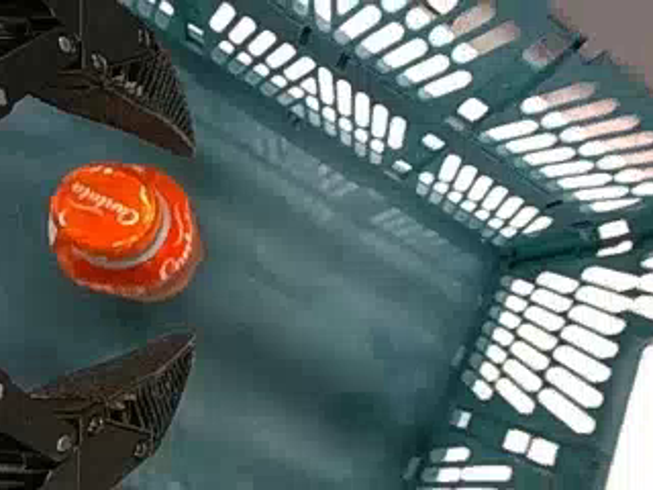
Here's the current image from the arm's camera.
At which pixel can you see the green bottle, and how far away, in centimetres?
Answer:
I'd need a view that shows the green bottle, and this one doesn't.
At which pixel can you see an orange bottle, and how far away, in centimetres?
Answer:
[121, 229], 18.3 cm
